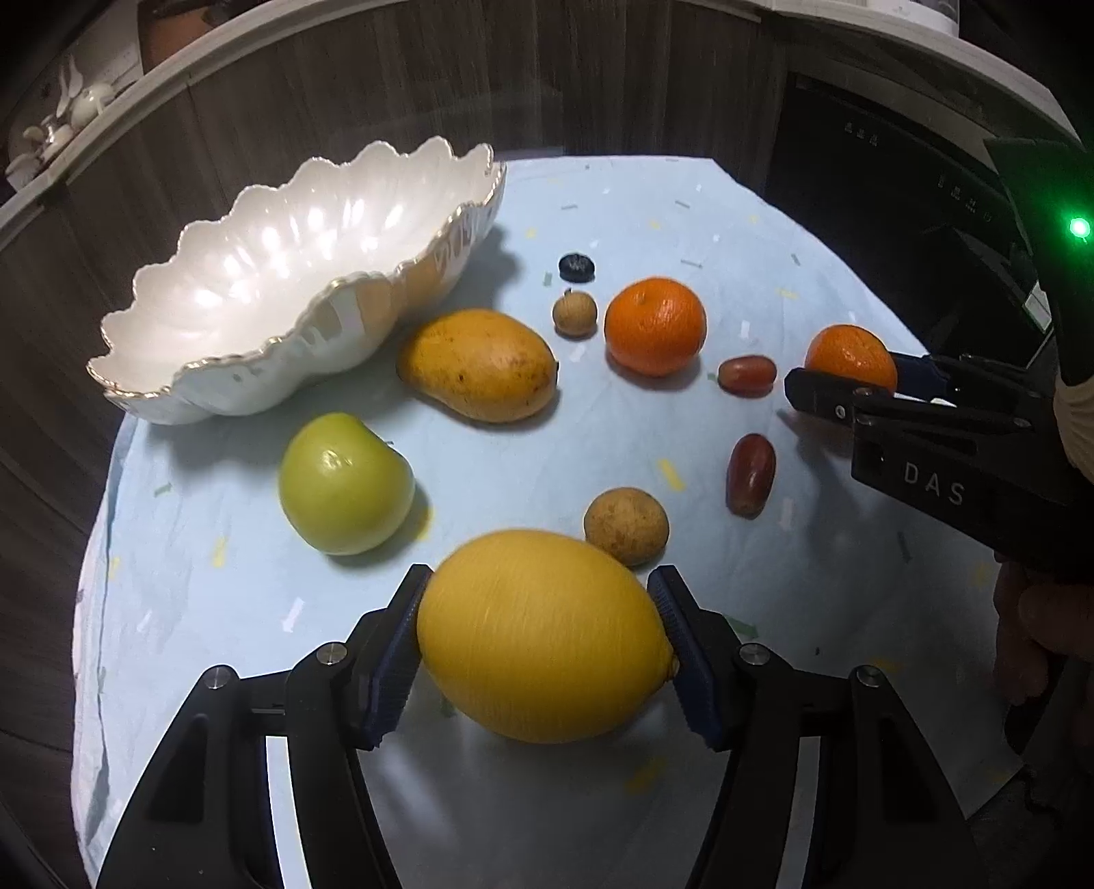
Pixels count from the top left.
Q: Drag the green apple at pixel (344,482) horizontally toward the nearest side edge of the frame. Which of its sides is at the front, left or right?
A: left
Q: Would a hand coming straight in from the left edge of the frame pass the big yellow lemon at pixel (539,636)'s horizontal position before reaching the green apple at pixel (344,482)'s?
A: no
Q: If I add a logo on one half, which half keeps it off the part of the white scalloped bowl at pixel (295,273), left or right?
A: right
